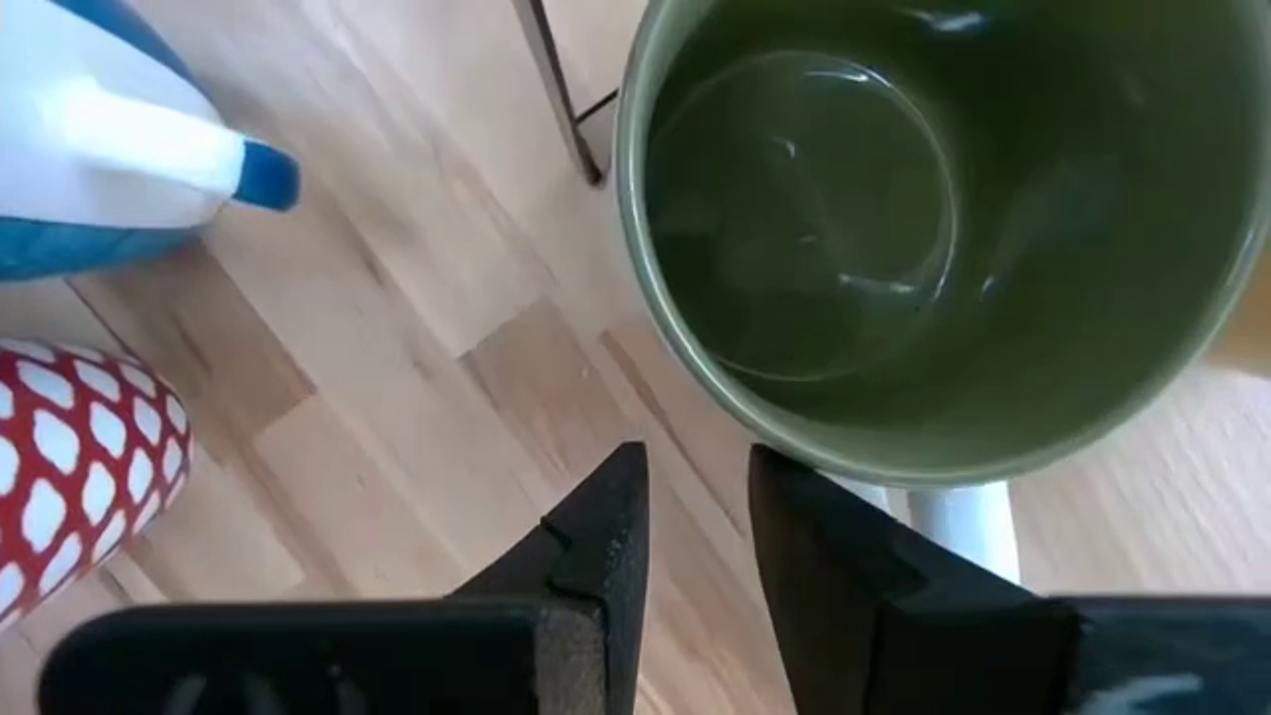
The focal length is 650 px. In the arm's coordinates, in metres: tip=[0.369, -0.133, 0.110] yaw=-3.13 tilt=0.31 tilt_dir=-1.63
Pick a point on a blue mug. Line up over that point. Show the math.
Blue mug: pixel (126, 165)
Where the gripper would land: (670, 395)
Offset right in the image ≈ -0.120 m
Offset up in the image ≈ 0.058 m
Image right, in the arm's axes = (cos(yaw), sin(yaw)) = (cos(-3.13), sin(-3.13)) = (-1.000, -0.012)
Image up, in the arm's axes = (-sin(yaw), cos(yaw)) = (0.012, -1.000)
Move = offset right · image right + offset up · image up = -0.120 · (-1.000, -0.012) + 0.058 · (0.012, -1.000) = (0.121, -0.057) m
New position = tip + move = (0.369, -0.133) + (0.121, -0.057) = (0.490, -0.190) m
Length of the move = √(0.121² + (-0.057)²) = 0.134 m
Lined up already (within 0.02 m)? 0.134 ≥ 0.02, so no
